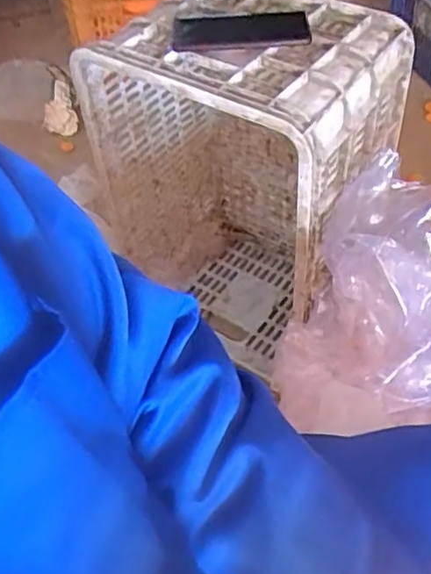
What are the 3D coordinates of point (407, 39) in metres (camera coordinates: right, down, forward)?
(0.244, -0.313, 0.815)

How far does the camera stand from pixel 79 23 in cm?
149.6

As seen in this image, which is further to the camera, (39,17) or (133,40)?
(39,17)

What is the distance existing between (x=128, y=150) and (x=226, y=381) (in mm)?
657

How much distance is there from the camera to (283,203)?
3.730 feet

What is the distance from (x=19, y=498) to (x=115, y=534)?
0.171ft

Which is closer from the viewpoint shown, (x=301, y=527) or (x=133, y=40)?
(x=301, y=527)

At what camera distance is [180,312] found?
40.0 centimetres

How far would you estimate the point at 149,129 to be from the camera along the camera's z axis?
3.230 feet

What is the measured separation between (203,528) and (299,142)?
0.441 m

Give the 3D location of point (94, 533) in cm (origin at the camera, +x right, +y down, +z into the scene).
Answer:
(-4.9, 9.9, 25.5)

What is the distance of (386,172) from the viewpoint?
2.813 feet

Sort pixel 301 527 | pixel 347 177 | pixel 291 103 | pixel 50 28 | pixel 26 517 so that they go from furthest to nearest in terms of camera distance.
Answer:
pixel 50 28, pixel 347 177, pixel 291 103, pixel 301 527, pixel 26 517

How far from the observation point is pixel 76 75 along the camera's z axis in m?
0.831

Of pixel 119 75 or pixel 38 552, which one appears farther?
pixel 119 75

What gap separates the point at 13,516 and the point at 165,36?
2.319ft

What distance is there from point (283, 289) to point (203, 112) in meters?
0.338

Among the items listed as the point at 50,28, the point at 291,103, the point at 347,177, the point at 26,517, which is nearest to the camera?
the point at 26,517

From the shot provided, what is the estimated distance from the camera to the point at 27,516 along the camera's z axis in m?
0.232

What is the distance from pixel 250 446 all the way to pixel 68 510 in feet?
0.444

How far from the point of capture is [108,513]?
26.3 centimetres

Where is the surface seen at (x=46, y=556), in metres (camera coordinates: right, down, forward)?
(-0.062, 0.099, 0.234)

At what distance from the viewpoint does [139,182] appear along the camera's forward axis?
1015 mm
